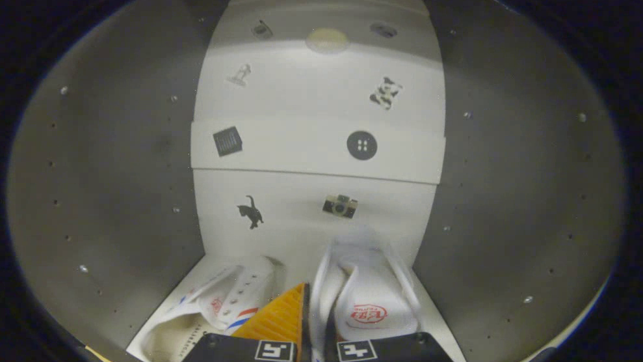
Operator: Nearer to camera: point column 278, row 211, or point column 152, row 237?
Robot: point column 152, row 237
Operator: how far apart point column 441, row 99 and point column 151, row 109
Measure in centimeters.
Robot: 36.5cm
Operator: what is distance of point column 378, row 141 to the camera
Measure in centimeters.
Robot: 26.6cm
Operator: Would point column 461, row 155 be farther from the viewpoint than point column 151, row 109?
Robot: yep
